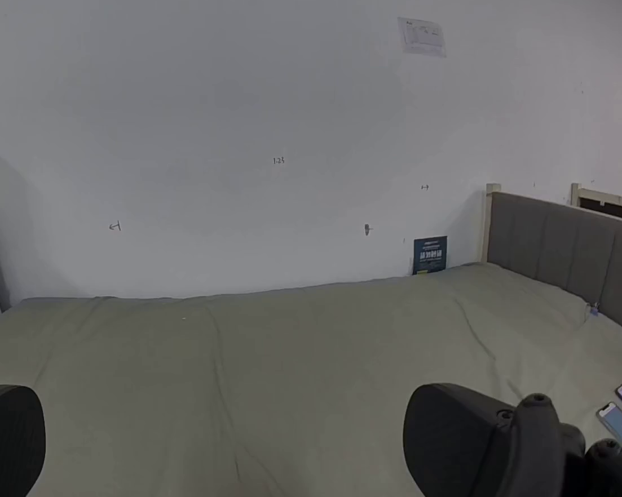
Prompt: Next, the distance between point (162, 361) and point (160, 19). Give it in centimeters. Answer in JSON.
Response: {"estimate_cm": 119}

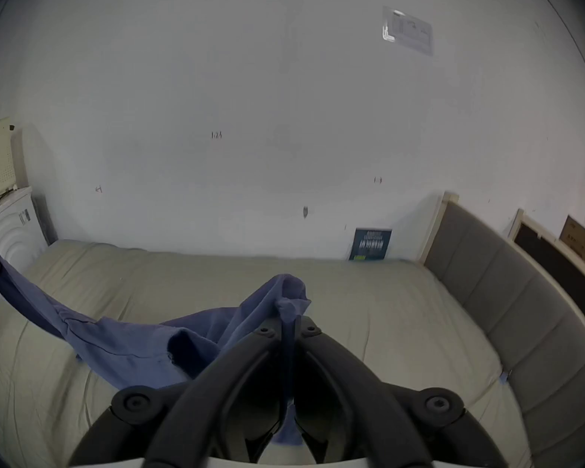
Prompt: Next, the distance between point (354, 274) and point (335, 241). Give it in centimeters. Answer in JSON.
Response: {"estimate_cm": 18}

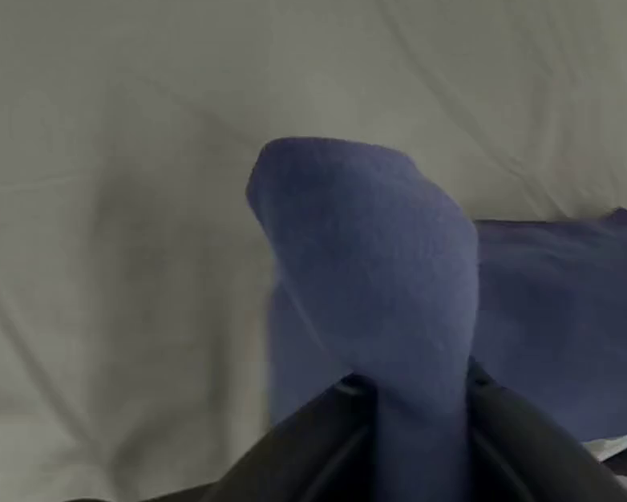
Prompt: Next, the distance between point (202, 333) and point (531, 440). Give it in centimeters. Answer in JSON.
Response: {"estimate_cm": 21}

